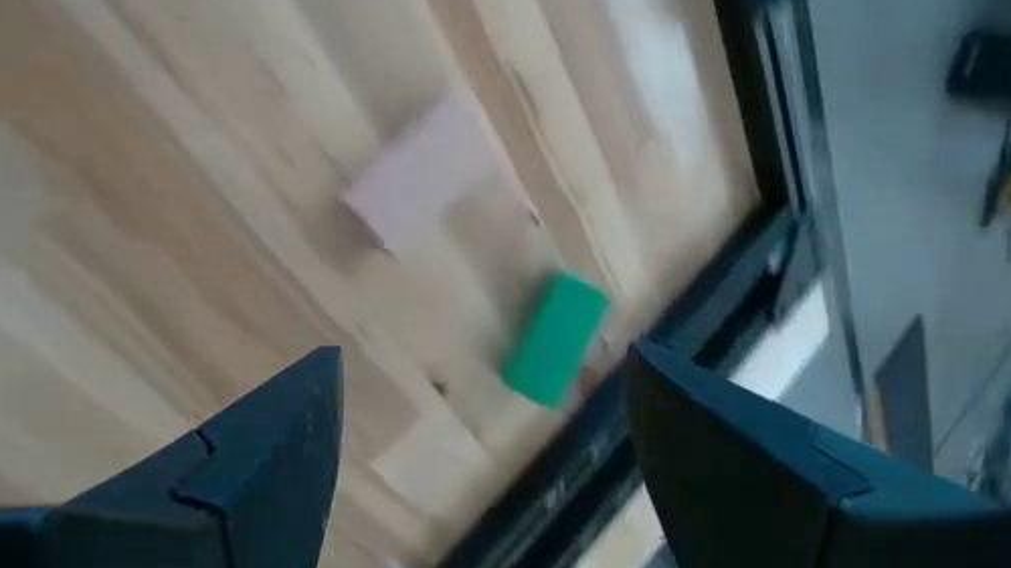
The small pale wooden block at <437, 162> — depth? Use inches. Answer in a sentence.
The small pale wooden block at <437, 162> is at a depth of 10.8in.
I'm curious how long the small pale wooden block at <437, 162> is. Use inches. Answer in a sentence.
The longest measurement of the small pale wooden block at <437, 162> is around 2.5in.
